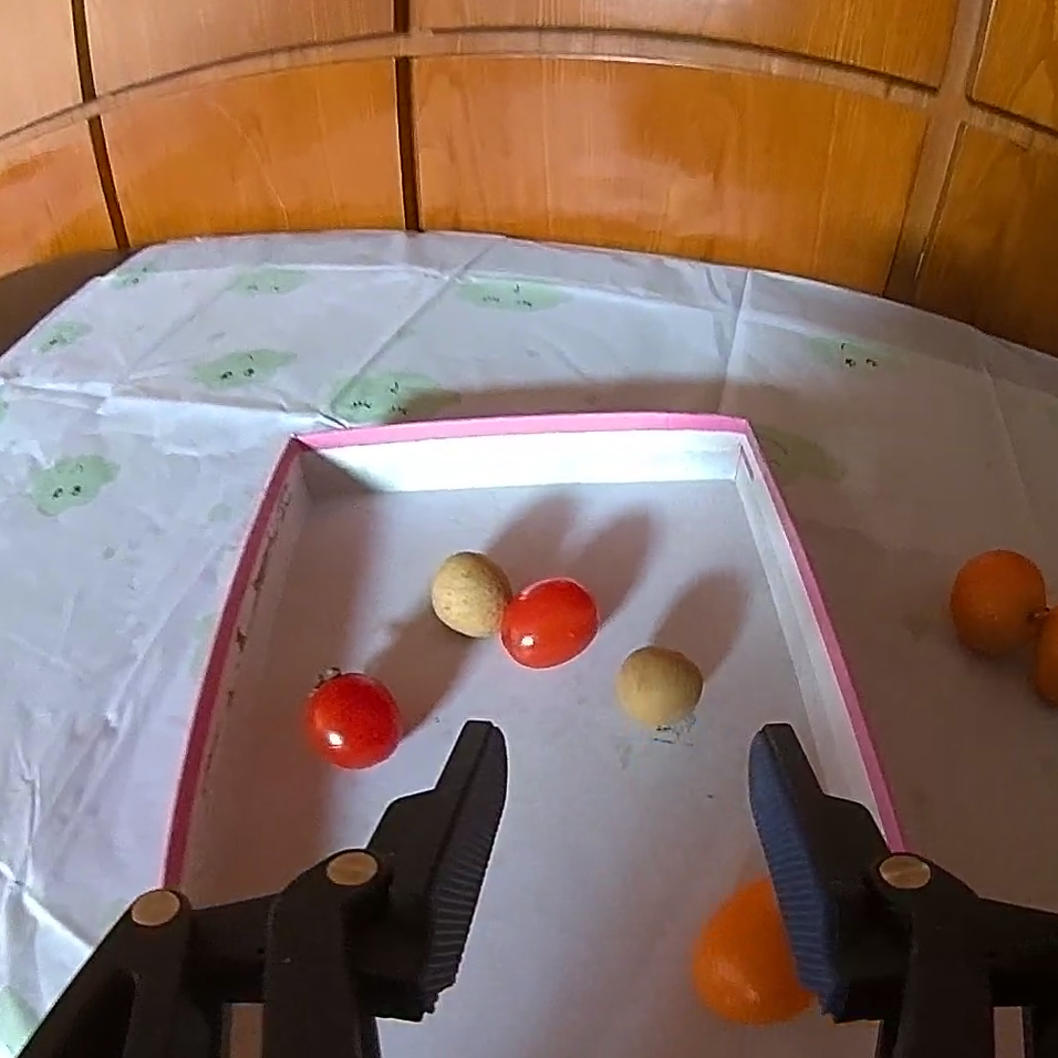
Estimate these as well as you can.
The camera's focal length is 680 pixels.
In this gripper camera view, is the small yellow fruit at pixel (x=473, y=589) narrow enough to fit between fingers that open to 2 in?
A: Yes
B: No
A: Yes
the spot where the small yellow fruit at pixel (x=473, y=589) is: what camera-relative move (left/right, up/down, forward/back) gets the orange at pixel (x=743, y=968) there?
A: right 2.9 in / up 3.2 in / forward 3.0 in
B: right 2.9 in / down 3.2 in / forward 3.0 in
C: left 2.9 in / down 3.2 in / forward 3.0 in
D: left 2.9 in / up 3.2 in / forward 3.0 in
D: left 2.9 in / up 3.2 in / forward 3.0 in
